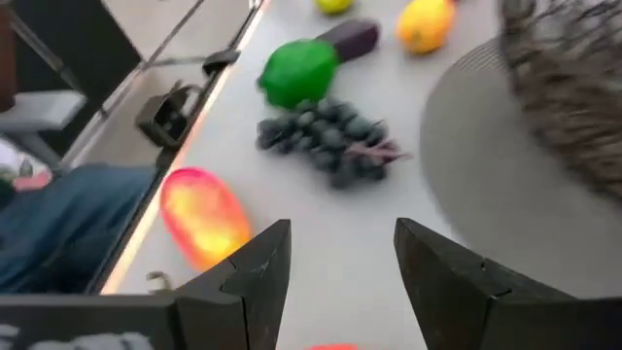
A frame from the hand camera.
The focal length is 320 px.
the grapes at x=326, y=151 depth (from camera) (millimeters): 264
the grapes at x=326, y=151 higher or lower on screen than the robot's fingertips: higher
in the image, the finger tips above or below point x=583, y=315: above
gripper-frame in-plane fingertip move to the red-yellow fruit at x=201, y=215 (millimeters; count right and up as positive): -93, -54
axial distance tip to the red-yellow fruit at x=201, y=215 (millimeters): 113
